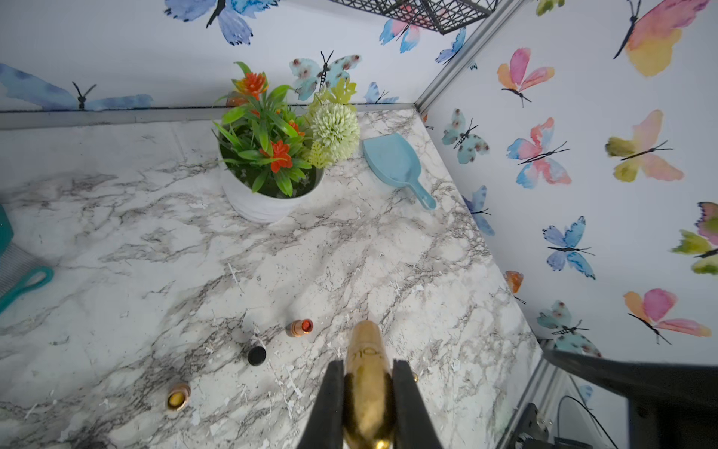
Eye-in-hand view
Query: is the surface at 629,14 further away than 95 centimetres from cam
Write 1 for yes and 0 for no.
Result: 0
Query: Let me know whether the surface at 163,190 is farther from the camera than 57 centimetres. Write 1 for yes and 0 for no.
Result: 0
Query: I'm trying to figure out how much farther back the surface at 441,229 is than the surface at 384,422. Any idea? [cm]
Result: 53.5
